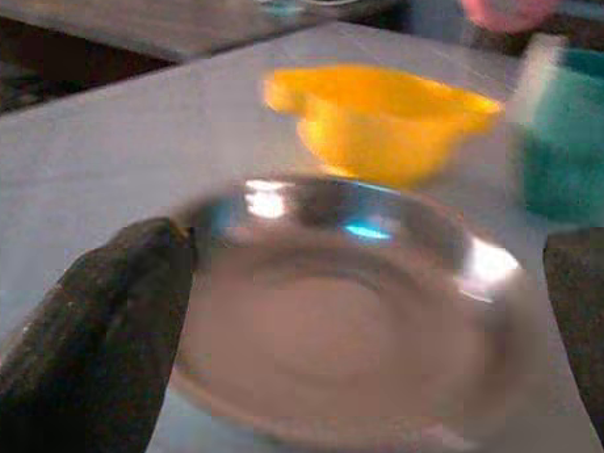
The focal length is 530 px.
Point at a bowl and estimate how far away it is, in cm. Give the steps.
Pixel: (382, 125)
Endpoints: (265, 99), (458, 143)
Apparent span = √((458 − 265)² + (143 − 99)²) = 198 px
Physical span ≈ 12.0 cm
Depth = focal length × physical span ÷ apparent span = 530 × 12.0 ÷ 198 = 32.1 cm
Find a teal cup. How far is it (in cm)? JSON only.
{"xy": [602, 105], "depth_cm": 27.4}
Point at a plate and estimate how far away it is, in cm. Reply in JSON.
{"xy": [356, 324], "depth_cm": 22.6}
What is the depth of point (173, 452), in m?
0.16
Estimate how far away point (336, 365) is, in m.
0.20
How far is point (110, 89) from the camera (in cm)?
43.4
